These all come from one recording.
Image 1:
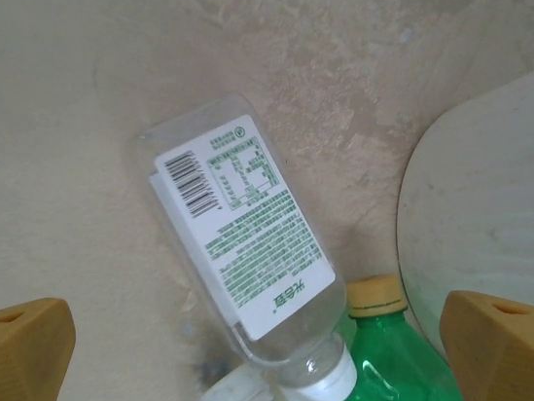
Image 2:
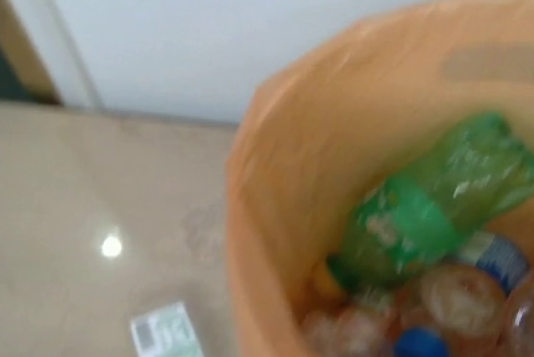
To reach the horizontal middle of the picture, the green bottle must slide left.
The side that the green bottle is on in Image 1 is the right.
